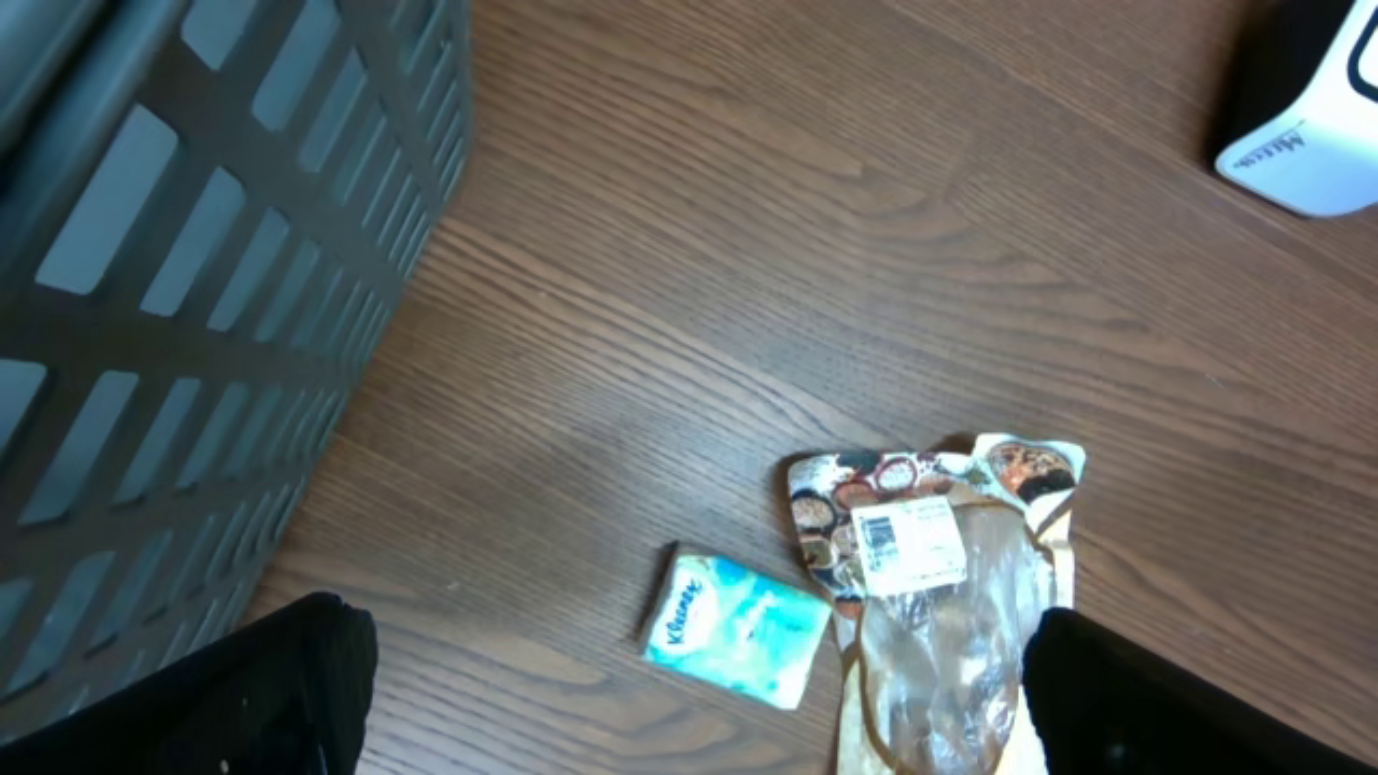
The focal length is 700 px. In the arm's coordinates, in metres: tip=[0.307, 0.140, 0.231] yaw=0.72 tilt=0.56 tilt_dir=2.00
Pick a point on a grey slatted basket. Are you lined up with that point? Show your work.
Grey slatted basket: pixel (237, 130)
Where the gripper would land: (597, 501)
Gap right in the picture: about -0.077 m
Gap up in the picture: about 0.082 m
Picture right, in the arm's axes = (cos(yaw), sin(yaw)) = (cos(0.72), sin(0.72)) = (0.752, 0.659)
Picture up, in the arm's axes = (-sin(yaw), cos(yaw)) = (-0.659, 0.752)
Move = gap right * picture right + gap up * picture up = -0.077 * (0.752, 0.659) + 0.082 * (-0.659, 0.752) = (-0.112, 0.011) m
Target = tip + move = (0.307, 0.140) + (-0.112, 0.011) = (0.195, 0.151) m
Distance to move = sqrt((-0.112)^2 + 0.011^2) = 0.113 m
Lined up (within 0.02 m)? 0.113 >= 0.02, so no
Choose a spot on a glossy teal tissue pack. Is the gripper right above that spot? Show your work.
Glossy teal tissue pack: pixel (735, 625)
Where the gripper would land: (597, 501)
Gap right in the picture: about 0.059 m
Gap up in the picture: about -0.052 m
Picture right, in the arm's axes = (cos(yaw), sin(yaw)) = (cos(0.72), sin(0.72)) = (0.752, 0.659)
Picture up, in the arm's axes = (-sin(yaw), cos(yaw)) = (-0.659, 0.752)
Move = gap right * picture right + gap up * picture up = 0.059 * (0.752, 0.659) + (-0.052) * (-0.659, 0.752) = (0.079, 0.000) m
Target = tip + move = (0.307, 0.140) + (0.079, 0.000) = (0.386, 0.140) m
Distance to move = sqrt(0.079^2 + 0.000^2) = 0.079 m
Lined up (within 0.02 m)? 0.079 >= 0.02, so no
